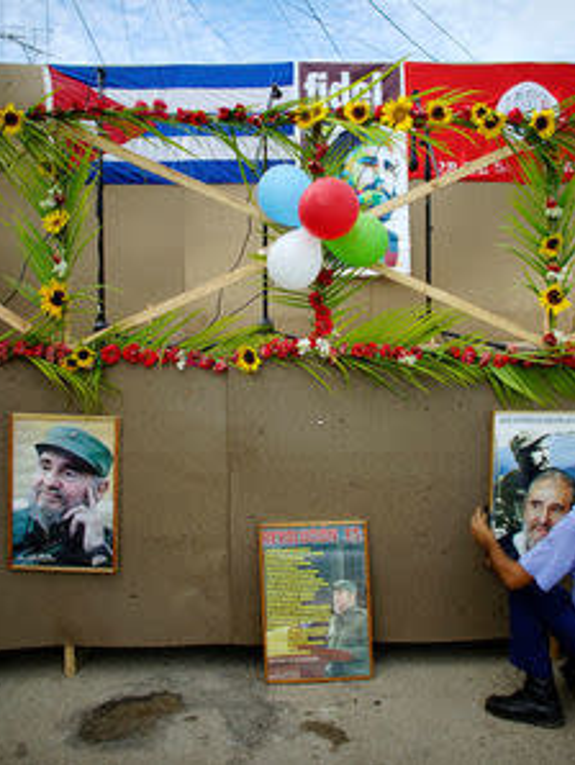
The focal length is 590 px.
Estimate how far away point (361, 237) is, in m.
2.81
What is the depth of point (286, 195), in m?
2.74
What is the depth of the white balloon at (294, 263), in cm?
274.4
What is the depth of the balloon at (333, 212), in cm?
260.9
